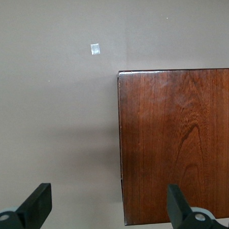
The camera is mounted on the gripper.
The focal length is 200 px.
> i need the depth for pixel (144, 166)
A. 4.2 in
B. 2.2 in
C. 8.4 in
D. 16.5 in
D
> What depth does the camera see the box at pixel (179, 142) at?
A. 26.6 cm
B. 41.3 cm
B
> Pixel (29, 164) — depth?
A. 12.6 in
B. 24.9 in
B
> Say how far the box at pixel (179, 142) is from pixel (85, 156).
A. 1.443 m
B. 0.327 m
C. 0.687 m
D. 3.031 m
B
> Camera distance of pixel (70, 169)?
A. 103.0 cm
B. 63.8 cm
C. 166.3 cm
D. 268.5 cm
B
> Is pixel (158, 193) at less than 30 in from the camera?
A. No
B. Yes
B
